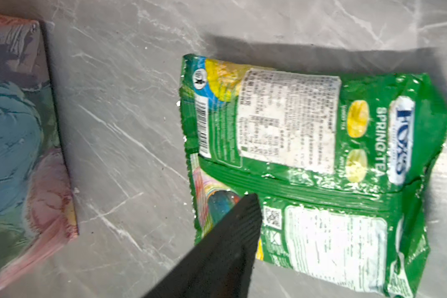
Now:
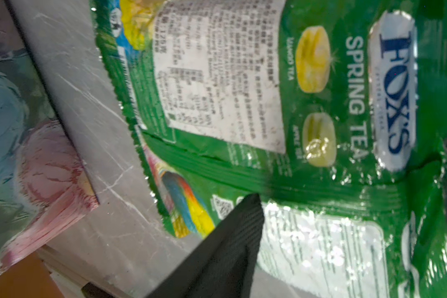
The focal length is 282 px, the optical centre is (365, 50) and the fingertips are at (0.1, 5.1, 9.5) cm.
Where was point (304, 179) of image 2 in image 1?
[342, 191]
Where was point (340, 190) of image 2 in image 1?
[364, 197]
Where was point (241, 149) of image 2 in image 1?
[299, 171]
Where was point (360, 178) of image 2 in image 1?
[377, 189]
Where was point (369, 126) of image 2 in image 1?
[386, 158]
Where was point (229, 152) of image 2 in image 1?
[289, 173]
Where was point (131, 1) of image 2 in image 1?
[216, 65]
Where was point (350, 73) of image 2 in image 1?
[377, 127]
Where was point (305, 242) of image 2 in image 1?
[334, 235]
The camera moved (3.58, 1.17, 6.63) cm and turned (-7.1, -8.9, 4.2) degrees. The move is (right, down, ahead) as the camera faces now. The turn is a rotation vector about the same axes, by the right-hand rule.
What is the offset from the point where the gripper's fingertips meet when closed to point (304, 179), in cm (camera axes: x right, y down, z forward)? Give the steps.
Match in image 1: (342, 191)
Lens distortion: small
Corrected for the turn = (342, 191) rotated by (7.1, 8.9, -4.2) degrees = (395, 150)
Disparity in x = 395 − 304 = 91 px
Pixels from centre = 395 − 365 = 30 px
Depth = (focal length × move right − pixels from centre × move ahead) ÷ disparity = (282 × 3.58 − 30 × 6.63) ÷ 91 = (1009.56 − 198.9) ÷ 91 = 810.66 ÷ 91 = 8.9 cm
Right of the camera ≈ -1.9 cm
Down from the camera ≈ 3.8 cm
Offset = (right, down, depth) − fingertips = (-1.9, 3.8, 8.9) − (0.1, 5.1, 9.5) = (-2.0, -1.3, -0.6) cm
Would closing now pinch that exact spot? maybe
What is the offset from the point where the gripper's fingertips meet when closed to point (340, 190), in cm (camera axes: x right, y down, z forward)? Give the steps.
Match in image 1: (364, 197)
Lens distortion: small
Corrected for the turn = (364, 197) rotated by (7.1, 8.9, -4.2) degrees = (416, 155)
Disparity in x = 416 − 340 = 76 px
Pixels from centre = 416 − 365 = 51 px
Depth = (focal length × move right − pixels from centre × move ahead) ÷ disparity = (282 × 3.58 − 51 × 6.63) ÷ 76 = (1009.56 − 338.13) ÷ 76 = 671.43 ÷ 76 = 8.8 cm
Right of the camera ≈ -0.8 cm
Down from the camera ≈ 4.1 cm
Offset = (right, down, depth) − fingertips = (-0.8, 4.1, 8.8) − (0.1, 5.1, 9.5) = (-0.9, -1.0, -0.7) cm
Would closing now pinch that exact spot? maybe
